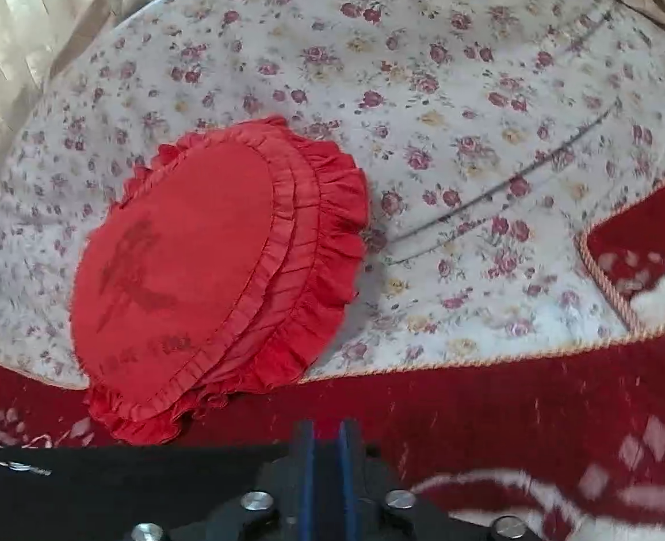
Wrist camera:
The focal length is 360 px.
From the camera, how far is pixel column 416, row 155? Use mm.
around 393 mm
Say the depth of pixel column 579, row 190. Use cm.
around 34.8 cm
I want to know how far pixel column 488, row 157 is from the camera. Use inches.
around 14.7 in
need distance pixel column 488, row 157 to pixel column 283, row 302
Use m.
around 0.284 m
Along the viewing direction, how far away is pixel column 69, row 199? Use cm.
around 52.8 cm
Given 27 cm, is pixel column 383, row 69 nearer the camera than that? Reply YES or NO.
NO
